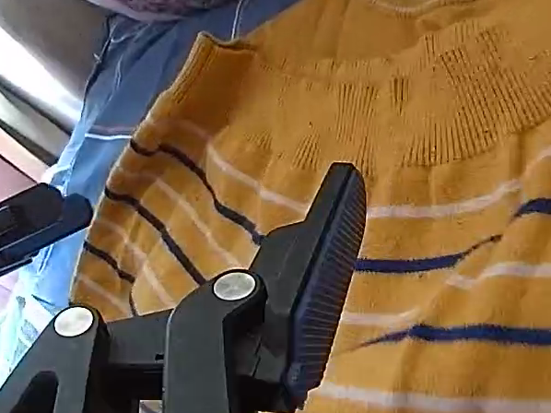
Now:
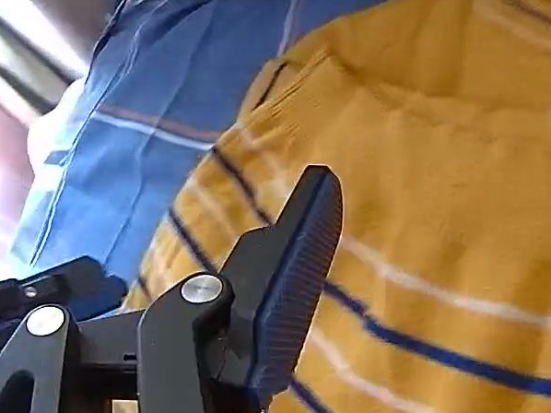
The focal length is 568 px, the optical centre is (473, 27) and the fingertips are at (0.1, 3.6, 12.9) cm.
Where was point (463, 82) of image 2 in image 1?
[340, 49]
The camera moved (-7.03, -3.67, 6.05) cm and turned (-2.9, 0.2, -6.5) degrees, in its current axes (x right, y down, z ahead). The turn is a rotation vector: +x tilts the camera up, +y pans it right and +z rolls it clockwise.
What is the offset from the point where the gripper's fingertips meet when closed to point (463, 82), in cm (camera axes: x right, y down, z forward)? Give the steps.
Same point in image 1: (340, 49)
Lens distortion: small
Corrected for the turn = (340, 49) rotated by (2.9, -0.2, 6.5) degrees = (338, 5)
Parallax in x = 338 - 463 = -125 px
Pixels from centre = 338 - 473 = -135 px
Depth = (focal length * move right - pixels from centre * move ahead) / parallax = (568 * (-7.03) - (-135) * 6.05) / (-125) = (-3993.04 - (-816.75)) / (-125) = -3176.29 / (-125) = 25.4 cm
Right of the camera = (x - centre x) * depth / focal length = (463 - 473) * 25.4 / 568 = -0.4 cm
Down from the camera = (y - centre y) * depth / focal length = (82 - 27) * 25.4 / 568 = 2.5 cm
From the fingertips = (right, down, depth) - fingertips = (-0.4, 2.5, 25.4) - (0.1, 3.6, 12.9) = (-0.5, -1.1, 12.5) cm
If I closed now, would that point be between the fingertips? no
